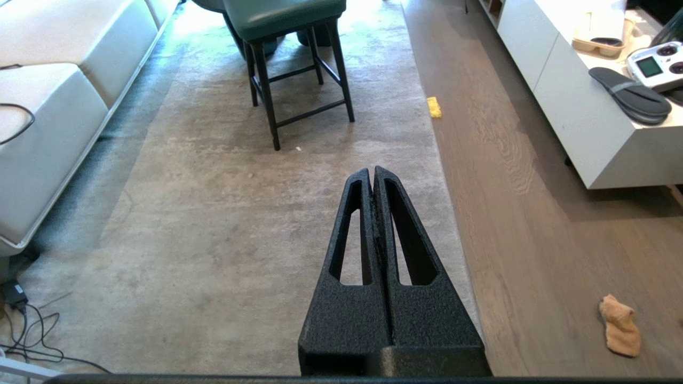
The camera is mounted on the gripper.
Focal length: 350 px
Q: Would you say point (328, 50) or point (618, 323) is farther from the camera?
A: Of point (328, 50) and point (618, 323), the one farther from the camera is point (328, 50).
Q: Which one is more distant from the lens: point (24, 351) or point (335, 132)?
A: Of point (24, 351) and point (335, 132), the one with the larger depth is point (335, 132).
Q: For the log: distance between point (443, 78) and point (30, 34) (feet)?
A: The 3D distance between point (443, 78) and point (30, 34) comes to 6.8 feet.
Q: What depth would a depth sensor at the camera report for point (151, 317) (feet)?
A: In this image, the depth of point (151, 317) is roughly 3.9 feet.
Q: So how far away from us is point (443, 78) in this picture (feet)?
A: The distance between the lens and point (443, 78) is 6.2 feet.
Q: Please determine how far apart point (335, 132) and point (328, 50) are. Answer in feet.
A: Point (335, 132) and point (328, 50) sit about 2.4 feet from each other.
